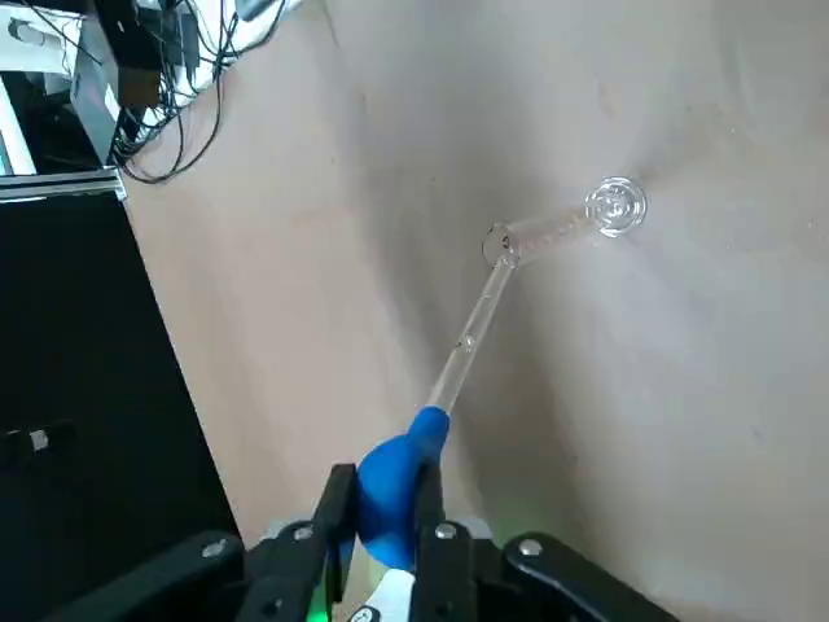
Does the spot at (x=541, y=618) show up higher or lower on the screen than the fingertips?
lower
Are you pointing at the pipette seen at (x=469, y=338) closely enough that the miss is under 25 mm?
no
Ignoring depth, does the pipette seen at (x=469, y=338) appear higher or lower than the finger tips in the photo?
higher
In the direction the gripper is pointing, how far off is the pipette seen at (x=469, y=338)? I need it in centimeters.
roughly 8.8 cm
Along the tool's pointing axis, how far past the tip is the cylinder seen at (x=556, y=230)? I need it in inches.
roughly 10.3 in
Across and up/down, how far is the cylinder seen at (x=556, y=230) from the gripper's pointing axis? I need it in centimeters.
right 12.0 cm, then up 9.2 cm
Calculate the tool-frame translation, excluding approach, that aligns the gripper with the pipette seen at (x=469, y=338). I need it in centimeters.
right 3.4 cm, then up 3.2 cm
